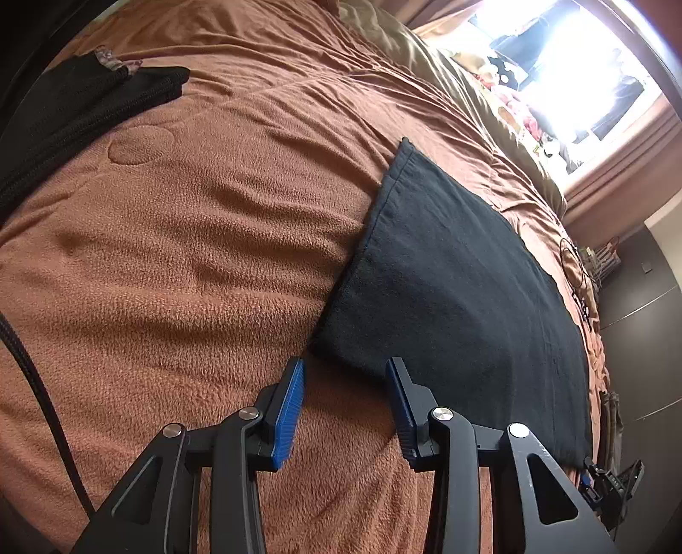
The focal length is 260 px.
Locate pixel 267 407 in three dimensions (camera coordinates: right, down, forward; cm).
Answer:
(-2.6, 3.8, 8.2)

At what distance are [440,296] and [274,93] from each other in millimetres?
282

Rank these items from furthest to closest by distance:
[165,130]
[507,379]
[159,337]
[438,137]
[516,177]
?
1. [516,177]
2. [438,137]
3. [507,379]
4. [165,130]
5. [159,337]

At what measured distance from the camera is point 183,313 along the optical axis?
0.336 ft

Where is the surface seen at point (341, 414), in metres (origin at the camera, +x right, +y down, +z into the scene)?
(0.000, 0.058, 0.120)

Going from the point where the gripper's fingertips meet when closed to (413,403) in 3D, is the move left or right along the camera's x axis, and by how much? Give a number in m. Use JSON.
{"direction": "right", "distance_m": 0.025}

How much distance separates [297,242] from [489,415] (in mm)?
178

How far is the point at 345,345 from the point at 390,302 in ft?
0.135

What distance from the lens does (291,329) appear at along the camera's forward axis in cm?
12.8

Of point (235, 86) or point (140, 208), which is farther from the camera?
point (235, 86)

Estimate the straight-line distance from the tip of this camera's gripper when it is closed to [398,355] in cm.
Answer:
3.1

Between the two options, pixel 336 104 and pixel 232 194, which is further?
pixel 336 104

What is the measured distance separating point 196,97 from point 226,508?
0.296m

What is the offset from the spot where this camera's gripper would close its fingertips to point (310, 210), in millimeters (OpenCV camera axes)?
(-20, -89, 29)

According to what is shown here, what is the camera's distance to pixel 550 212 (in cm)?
75.4

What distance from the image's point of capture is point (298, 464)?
0.099 meters

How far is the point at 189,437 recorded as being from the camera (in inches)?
2.58

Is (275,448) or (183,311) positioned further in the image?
(183,311)

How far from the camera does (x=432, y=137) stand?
43.2 centimetres

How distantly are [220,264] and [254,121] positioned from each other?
0.156m

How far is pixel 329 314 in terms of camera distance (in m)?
0.130

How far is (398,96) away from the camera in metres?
0.439

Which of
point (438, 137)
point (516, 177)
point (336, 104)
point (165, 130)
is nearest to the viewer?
point (165, 130)

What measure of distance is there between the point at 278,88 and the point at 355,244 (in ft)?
0.824

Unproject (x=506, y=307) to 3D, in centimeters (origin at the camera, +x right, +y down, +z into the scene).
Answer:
(16.8, 1.1, 23.2)

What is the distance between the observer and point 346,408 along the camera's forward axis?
0.123m

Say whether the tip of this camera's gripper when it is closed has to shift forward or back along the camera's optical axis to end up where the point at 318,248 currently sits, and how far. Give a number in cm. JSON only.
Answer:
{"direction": "forward", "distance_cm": 2.3}
